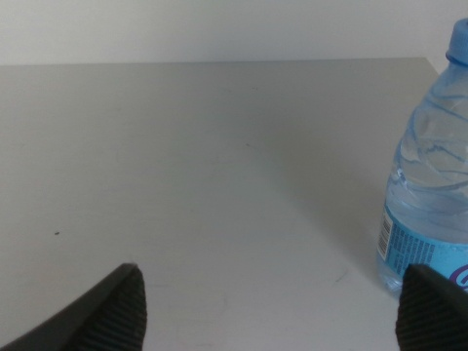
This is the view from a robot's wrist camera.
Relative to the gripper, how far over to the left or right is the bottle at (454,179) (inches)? Right 3.6in.
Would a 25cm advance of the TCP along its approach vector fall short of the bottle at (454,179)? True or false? False.
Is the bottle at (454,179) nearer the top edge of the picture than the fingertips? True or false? True.
